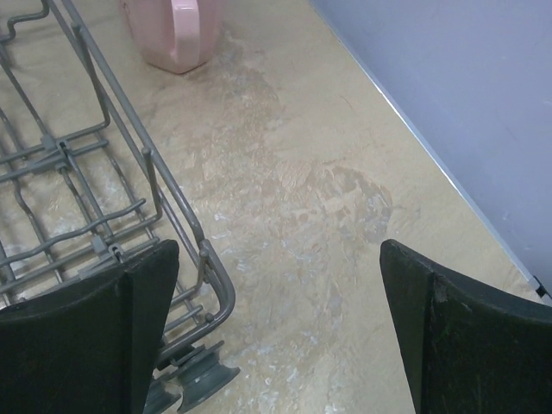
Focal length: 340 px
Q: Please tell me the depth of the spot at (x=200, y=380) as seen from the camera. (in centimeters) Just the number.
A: 13.2
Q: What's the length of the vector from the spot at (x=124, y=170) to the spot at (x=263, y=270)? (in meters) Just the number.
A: 0.127
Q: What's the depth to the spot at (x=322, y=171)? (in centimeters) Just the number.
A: 29.4
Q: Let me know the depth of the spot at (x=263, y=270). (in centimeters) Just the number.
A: 24.9
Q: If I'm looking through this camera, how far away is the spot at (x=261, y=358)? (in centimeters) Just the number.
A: 22.7
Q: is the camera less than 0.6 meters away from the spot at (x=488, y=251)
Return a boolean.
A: true
